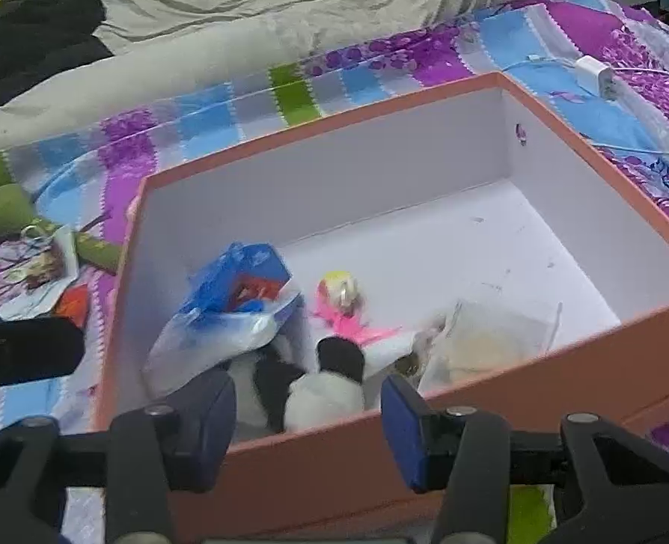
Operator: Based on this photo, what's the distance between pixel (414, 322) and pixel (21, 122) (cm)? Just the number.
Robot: 72.6
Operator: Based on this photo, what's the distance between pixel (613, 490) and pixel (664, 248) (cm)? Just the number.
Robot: 27.5
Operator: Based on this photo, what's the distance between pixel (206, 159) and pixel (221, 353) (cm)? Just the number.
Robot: 20.6
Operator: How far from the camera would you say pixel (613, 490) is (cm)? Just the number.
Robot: 6.5
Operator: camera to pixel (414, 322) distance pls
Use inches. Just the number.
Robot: 17.1
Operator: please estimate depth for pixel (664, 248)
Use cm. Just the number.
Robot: 28.7
